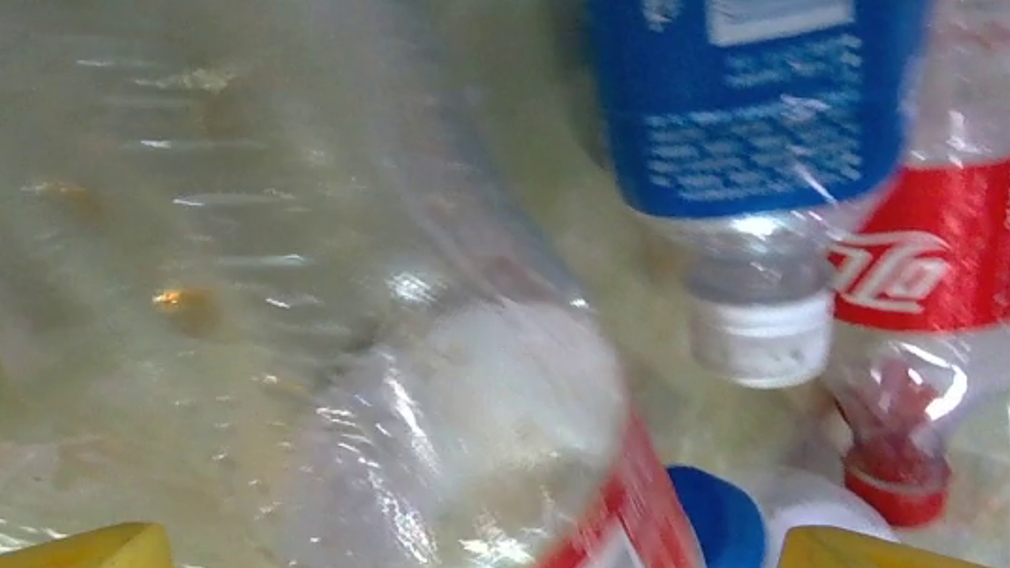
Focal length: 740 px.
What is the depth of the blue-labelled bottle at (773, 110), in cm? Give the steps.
Real size ≈ 5.2 cm
Edges: (604, 110), (903, 110)
Size in the image = 903 - 604 = 299 px
Depth = focal length · real size / size in the image = 740 · 5.2 / 299 = 12.9 cm
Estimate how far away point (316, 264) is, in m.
0.135
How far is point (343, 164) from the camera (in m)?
0.133
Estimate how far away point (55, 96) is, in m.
0.104
